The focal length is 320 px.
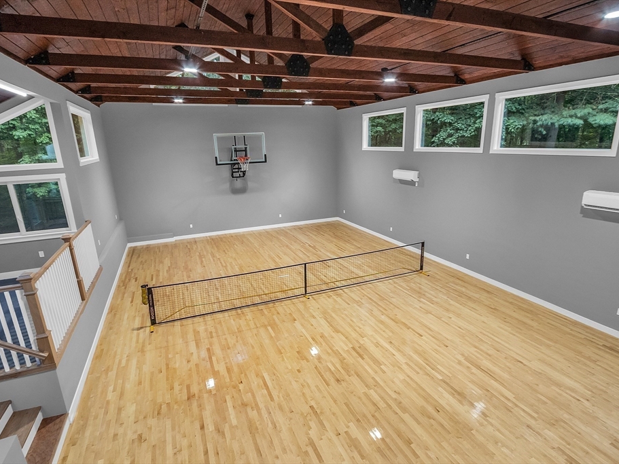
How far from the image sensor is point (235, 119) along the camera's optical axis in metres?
8.78

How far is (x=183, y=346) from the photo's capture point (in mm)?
4192

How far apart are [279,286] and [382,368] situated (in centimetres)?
266

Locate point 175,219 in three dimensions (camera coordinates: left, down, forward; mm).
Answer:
(3559, -345, 8822)

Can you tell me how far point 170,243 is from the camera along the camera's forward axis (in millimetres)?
8660

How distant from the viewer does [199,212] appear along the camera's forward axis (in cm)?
899

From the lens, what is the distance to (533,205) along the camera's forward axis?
4730 mm

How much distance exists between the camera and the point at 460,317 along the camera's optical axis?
179 inches

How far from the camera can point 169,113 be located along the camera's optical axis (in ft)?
26.8

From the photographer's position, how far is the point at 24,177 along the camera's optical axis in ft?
17.5

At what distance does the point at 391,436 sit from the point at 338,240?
19.3ft

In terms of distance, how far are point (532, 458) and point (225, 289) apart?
15.2 feet

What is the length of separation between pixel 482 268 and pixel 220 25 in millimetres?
5958

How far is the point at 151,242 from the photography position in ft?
28.5

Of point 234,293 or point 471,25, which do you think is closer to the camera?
point 471,25

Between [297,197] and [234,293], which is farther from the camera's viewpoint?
[297,197]

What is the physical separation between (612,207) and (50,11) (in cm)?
624

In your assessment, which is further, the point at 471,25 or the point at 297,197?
the point at 297,197

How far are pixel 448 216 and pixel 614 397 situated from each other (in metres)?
3.75

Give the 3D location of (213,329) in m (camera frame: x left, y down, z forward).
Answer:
(1.32, 1.35, 4.54)

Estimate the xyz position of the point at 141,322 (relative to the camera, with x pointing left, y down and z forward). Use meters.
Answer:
(2.43, 1.31, 4.83)

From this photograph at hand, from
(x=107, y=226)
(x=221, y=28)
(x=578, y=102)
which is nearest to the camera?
(x=578, y=102)

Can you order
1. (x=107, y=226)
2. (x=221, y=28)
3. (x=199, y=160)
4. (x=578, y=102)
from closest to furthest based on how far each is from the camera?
(x=578, y=102) → (x=221, y=28) → (x=107, y=226) → (x=199, y=160)
